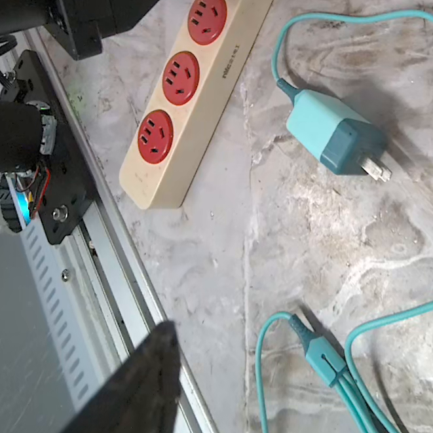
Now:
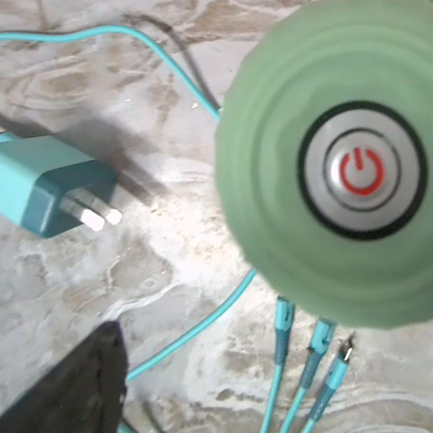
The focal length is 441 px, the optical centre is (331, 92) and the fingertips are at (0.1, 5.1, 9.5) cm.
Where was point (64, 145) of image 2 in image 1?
[349, 108]
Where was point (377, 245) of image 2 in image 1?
out of view
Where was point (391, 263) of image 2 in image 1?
out of view
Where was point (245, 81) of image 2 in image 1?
out of view
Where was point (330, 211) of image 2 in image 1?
out of view
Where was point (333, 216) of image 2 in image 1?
out of view
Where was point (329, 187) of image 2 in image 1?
out of view
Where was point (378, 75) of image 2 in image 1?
out of view
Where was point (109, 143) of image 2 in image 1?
[385, 114]
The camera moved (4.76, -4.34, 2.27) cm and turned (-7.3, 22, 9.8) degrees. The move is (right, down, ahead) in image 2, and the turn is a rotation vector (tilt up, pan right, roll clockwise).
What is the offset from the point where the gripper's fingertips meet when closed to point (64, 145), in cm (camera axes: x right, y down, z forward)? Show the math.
Match in image 1: (349, 108)
Lens distortion: small
With the camera's turn undone = (349, 108) rotated by (7.3, -22, -9.8) degrees = (171, 62)
Parallax in x = 171 - 64 = 107 px
Pixels from centre = 171 - 331 = -160 px
Depth = (focal length * move right - pixels from centre * move ahead) / parallax = (441 * 4.76 - (-160) * 2.27) / 107 = (2099.16 - (-363.2)) / 107 = 2462.36 / 107 = 23.0 cm
Right of the camera: about -13.9 cm
Down from the camera: about 2.6 cm
Offset = (right, down, depth) - fingertips = (-13.9, 2.6, 23.0) - (0.1, 5.1, 9.5) = (-14.0, -2.5, 13.5) cm
Is that point where the fingertips would close? no
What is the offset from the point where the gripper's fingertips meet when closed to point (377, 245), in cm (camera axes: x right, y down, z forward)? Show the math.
Match in image 1: out of view, so can't triangulate
Depth by eye: about 9.8 cm
Right of the camera: about 1.0 cm
Down from the camera: about 3.2 cm
Offset = (right, down, depth) - fingertips = (1.0, 3.2, 9.8) - (0.1, 5.1, 9.5) = (0.9, -1.9, 0.3) cm
Is that point where the fingertips would close? maybe
